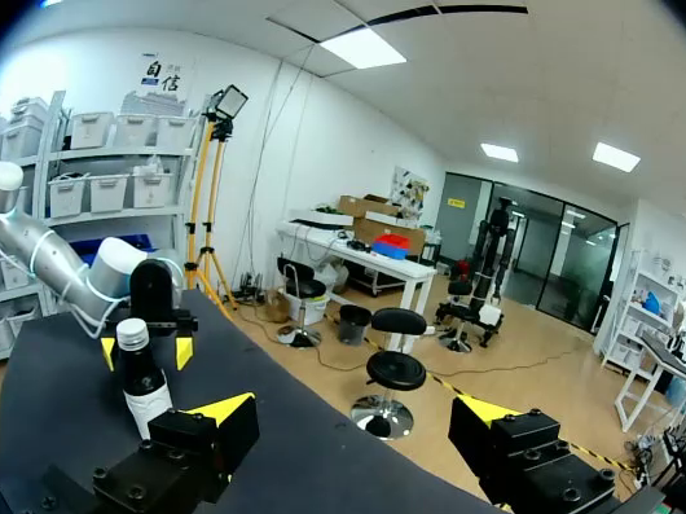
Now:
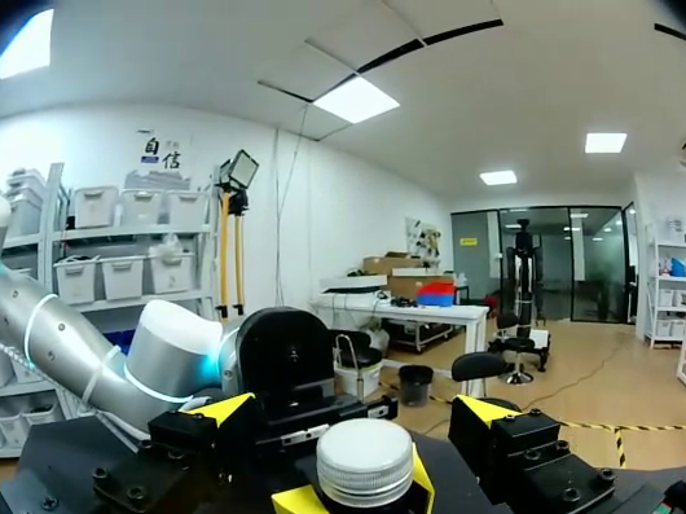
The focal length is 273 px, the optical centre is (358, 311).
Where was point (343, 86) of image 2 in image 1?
[351, 33]
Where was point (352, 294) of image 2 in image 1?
[315, 228]
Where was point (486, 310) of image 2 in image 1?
[437, 272]
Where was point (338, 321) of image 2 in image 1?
[297, 251]
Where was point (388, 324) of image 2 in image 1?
[349, 262]
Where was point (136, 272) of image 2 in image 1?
[120, 188]
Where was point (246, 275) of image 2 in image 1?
[222, 195]
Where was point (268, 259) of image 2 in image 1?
[246, 183]
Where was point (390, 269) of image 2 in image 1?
[363, 212]
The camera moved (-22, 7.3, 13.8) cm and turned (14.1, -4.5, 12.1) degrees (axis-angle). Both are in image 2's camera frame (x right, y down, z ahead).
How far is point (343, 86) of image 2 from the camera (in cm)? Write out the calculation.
Same point in image 1: (351, 33)
Lens distortion: too large to triangulate
Depth ~ 160.6 cm
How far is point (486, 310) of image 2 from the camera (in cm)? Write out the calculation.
Same point in image 1: (437, 272)
Lens distortion: too large to triangulate
Depth ~ 176.0 cm
